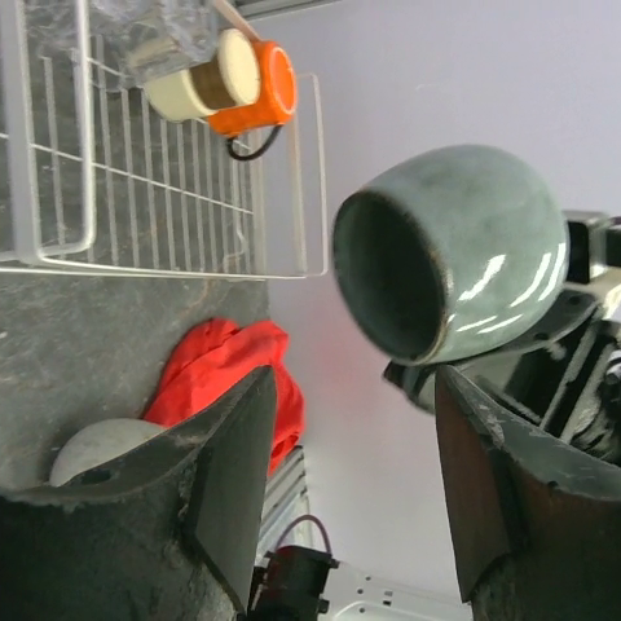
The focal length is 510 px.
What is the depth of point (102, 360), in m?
0.45
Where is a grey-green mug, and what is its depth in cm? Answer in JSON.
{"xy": [452, 242], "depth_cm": 19.2}
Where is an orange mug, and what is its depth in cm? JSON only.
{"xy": [273, 109], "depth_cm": 53.3}
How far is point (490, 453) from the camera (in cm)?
8.7
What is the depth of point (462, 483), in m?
0.11
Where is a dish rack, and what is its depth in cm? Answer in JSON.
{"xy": [70, 177], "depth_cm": 42.2}
